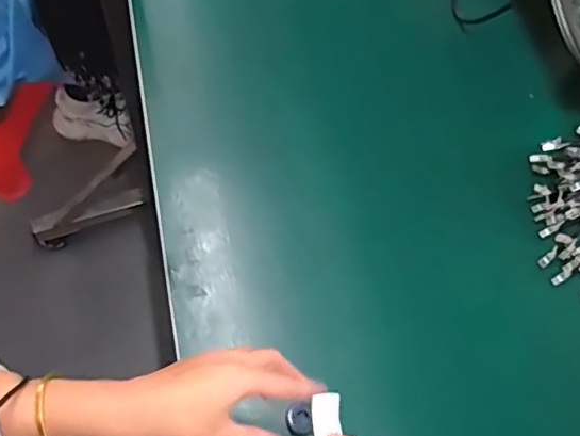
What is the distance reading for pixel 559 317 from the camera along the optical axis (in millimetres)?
682

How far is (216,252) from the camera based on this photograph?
691 mm

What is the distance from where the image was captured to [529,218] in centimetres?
73.5

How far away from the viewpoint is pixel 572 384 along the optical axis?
63.9cm

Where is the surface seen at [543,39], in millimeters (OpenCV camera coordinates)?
(354, -247, 892)

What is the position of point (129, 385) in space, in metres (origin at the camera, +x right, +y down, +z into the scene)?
(-0.107, 0.112, 0.403)

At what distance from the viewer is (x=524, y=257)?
2.362ft

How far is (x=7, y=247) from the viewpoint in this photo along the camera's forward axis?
5.083 ft

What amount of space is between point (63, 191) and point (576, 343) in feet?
3.953

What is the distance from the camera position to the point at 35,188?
1490 mm

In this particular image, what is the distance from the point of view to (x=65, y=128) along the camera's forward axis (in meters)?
1.344

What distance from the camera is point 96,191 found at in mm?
1254

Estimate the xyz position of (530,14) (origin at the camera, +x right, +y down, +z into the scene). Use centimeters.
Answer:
(33.2, -28.0, 88.2)
